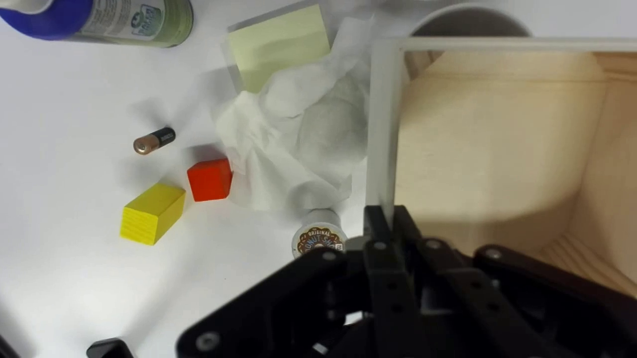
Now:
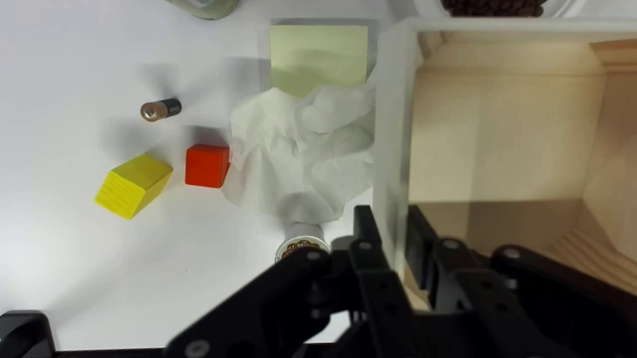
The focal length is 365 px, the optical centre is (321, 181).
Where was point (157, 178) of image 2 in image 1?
[169, 202]
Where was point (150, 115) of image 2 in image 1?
[143, 149]
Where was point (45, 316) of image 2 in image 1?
[123, 341]
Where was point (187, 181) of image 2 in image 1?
[196, 198]
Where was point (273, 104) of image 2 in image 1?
[250, 105]
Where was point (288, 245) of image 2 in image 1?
[301, 235]
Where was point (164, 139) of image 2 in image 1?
[170, 166]
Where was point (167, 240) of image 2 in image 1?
[201, 255]
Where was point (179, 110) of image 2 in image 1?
[173, 137]
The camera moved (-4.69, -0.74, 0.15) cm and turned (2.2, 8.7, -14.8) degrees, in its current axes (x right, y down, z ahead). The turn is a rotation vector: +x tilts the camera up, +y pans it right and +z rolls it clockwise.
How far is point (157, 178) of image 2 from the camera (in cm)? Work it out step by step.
Match in image 1: (169, 202)
Lens distortion: small
With the camera's turn undone = (169, 202) rotated by (-2.2, -8.7, 14.8) degrees = (97, 168)
Parallax in x = 97 - 157 = -60 px
Pixels from centre = 97 - 321 = -224 px
Depth = (focal length * move right - pixels from centre * move ahead) / parallax = (365 * (-4.69) - (-224) * 0.15) / (-60) = (-1711.85 - (-33.6)) / (-60) = -1678.25 / (-60) = 28.0 cm
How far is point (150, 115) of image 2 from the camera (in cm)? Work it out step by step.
Match in image 1: (143, 149)
Lens distortion: small
With the camera's turn undone = (143, 149) rotated by (-2.2, -8.7, 14.8) degrees = (84, 105)
Parallax in x = 84 - 150 = -66 px
Pixels from centre = 84 - 321 = -237 px
Depth = (focal length * move right - pixels from centre * move ahead) / parallax = (365 * (-4.69) - (-237) * 0.15) / (-66) = (-1711.85 - (-35.55)) / (-66) = -1676.3 / (-66) = 25.4 cm
